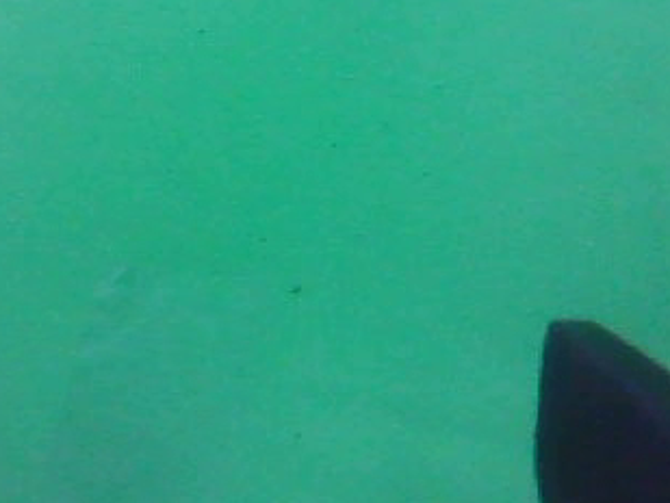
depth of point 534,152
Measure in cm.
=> Approx. 42.1 cm.
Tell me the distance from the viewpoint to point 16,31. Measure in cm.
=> Approx. 42.1 cm.
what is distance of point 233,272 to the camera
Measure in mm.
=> Approx. 389 mm.
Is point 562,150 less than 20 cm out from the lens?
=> No.
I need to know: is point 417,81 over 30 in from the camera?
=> No.
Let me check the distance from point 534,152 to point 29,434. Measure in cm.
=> Approx. 21.1 cm.
